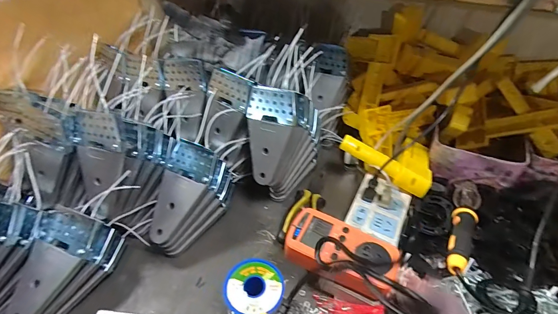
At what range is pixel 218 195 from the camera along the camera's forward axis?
1.508ft

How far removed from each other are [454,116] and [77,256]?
569mm

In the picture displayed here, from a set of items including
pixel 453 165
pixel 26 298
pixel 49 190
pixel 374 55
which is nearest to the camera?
pixel 26 298

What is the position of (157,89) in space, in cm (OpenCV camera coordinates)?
(-18.8, -10.4, 48.8)

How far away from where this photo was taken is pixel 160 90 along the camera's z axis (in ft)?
1.61

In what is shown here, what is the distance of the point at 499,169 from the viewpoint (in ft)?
1.56

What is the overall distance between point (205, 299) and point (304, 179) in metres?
0.24

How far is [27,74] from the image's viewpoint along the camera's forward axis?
44.1 centimetres

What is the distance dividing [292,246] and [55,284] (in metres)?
0.27

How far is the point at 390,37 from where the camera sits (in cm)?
55.0

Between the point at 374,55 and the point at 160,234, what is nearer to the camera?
the point at 160,234

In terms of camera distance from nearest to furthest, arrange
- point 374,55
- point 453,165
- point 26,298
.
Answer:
1. point 26,298
2. point 453,165
3. point 374,55

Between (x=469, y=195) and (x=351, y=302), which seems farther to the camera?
(x=469, y=195)

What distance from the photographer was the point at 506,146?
1.963ft

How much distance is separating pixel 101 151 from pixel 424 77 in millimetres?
571

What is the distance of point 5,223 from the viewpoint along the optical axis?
352 millimetres

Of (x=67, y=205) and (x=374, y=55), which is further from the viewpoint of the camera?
(x=374, y=55)

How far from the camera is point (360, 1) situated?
64.3 centimetres

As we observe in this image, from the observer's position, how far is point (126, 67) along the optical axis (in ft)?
1.67

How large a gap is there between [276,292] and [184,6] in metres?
0.55

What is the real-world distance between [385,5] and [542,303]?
55.5cm

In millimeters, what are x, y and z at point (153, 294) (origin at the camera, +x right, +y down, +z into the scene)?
(-162, 177, 406)

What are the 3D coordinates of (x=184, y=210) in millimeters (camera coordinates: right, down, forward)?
(-125, 70, 414)
